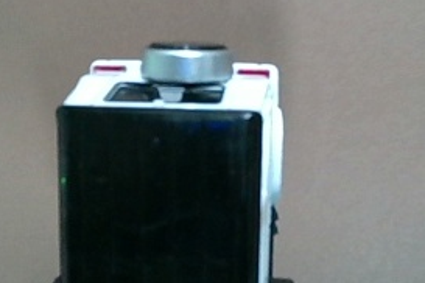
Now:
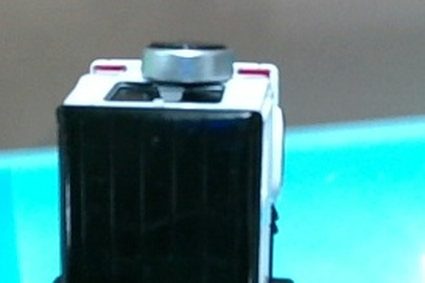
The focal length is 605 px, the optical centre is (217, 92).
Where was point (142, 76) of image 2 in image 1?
moved
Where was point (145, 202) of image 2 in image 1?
moved
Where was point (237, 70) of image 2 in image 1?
moved
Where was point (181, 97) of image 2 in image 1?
moved
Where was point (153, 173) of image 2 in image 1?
moved
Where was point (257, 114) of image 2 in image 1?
moved
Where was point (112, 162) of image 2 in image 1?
moved
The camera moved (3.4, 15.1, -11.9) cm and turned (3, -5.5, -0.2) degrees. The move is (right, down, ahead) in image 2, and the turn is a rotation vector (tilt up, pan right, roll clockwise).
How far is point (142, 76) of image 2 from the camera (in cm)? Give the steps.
Same point in image 1: it moved, so can't triangulate
Estimated depth ≈ 15.0 cm
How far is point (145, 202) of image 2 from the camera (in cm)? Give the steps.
Same point in image 1: it moved, so can't triangulate
Estimated depth ≈ 13.4 cm
